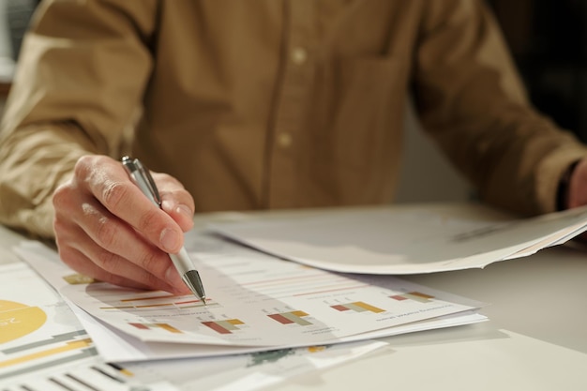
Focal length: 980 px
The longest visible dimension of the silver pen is 12.4 centimetres.
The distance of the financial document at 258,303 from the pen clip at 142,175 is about 14.0 centimetres.
